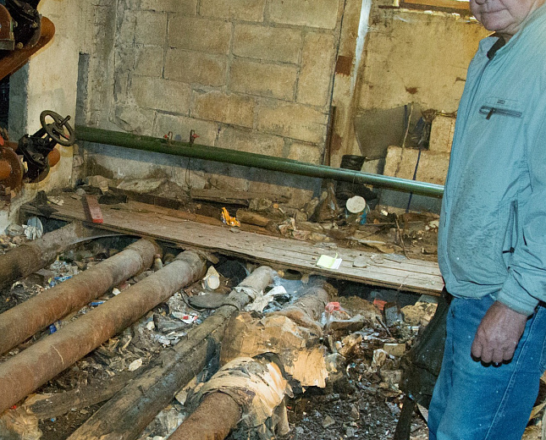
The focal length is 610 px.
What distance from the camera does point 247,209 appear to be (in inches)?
217

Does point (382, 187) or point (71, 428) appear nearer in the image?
point (71, 428)

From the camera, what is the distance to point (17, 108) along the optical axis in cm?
501

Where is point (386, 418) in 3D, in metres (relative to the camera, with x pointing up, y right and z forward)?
(-1.09, 0.62, 3.47)

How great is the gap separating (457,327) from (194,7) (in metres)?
4.44

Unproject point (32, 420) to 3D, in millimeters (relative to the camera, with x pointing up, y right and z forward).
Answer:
(-980, -1171, 2937)

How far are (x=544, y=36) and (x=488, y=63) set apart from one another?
0.68 feet

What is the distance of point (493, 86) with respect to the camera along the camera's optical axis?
6.37 ft

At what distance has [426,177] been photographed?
18.9 feet

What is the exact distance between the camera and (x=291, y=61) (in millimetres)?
5523

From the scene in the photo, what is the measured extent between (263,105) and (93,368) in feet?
9.93

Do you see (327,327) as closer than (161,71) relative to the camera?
Yes

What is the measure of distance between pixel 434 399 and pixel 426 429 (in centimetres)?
116

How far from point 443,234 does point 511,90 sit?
1.78ft

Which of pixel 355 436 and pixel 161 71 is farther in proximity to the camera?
pixel 161 71

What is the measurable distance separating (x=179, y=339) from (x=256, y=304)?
688mm

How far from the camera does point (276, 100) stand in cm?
564

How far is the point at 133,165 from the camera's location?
5993mm

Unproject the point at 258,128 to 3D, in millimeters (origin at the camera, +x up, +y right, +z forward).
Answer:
(869, -138, 5754)

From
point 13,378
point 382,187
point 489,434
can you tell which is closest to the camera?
point 489,434

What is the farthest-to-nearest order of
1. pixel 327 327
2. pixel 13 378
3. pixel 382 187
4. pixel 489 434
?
1. pixel 382 187
2. pixel 327 327
3. pixel 13 378
4. pixel 489 434

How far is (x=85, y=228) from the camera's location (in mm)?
4863

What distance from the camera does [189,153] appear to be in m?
5.58
